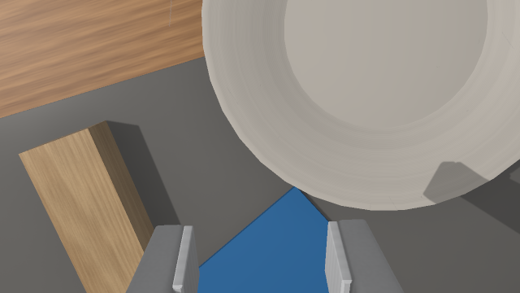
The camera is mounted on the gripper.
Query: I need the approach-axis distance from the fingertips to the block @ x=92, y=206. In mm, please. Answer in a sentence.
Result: The fingertips would draw level with the block @ x=92, y=206 after a forward move of 100 mm.
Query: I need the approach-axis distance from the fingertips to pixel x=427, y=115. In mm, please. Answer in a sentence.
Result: The fingertips would draw level with pixel x=427, y=115 after a forward move of 129 mm.
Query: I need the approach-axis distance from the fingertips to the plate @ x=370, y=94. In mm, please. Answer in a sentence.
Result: The fingertips would draw level with the plate @ x=370, y=94 after a forward move of 133 mm.
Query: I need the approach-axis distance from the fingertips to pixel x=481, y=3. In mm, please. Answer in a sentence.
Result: The fingertips would draw level with pixel x=481, y=3 after a forward move of 146 mm.
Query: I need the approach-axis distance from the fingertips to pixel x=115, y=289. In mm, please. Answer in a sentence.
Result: The fingertips would draw level with pixel x=115, y=289 after a forward move of 86 mm.
